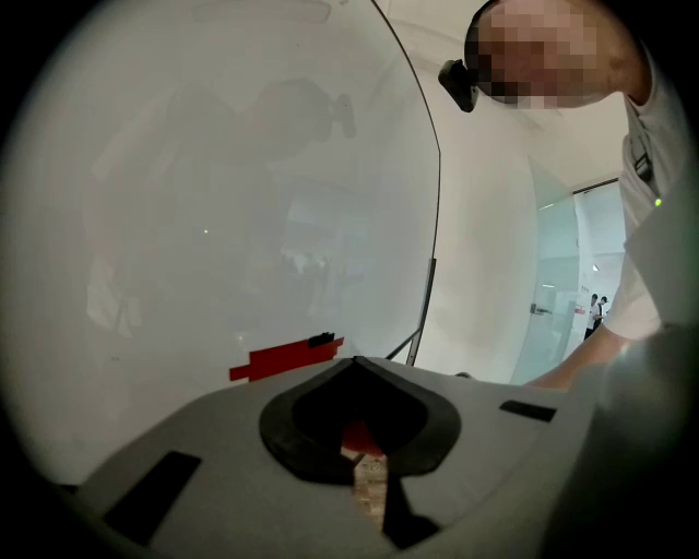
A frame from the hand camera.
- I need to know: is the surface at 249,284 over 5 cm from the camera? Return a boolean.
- True
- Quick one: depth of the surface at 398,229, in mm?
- 306 mm
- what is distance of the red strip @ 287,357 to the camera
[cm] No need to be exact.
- 13 cm
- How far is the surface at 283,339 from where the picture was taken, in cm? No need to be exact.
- 13 cm
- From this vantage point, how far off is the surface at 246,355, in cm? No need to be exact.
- 10 cm
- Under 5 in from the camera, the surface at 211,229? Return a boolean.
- True
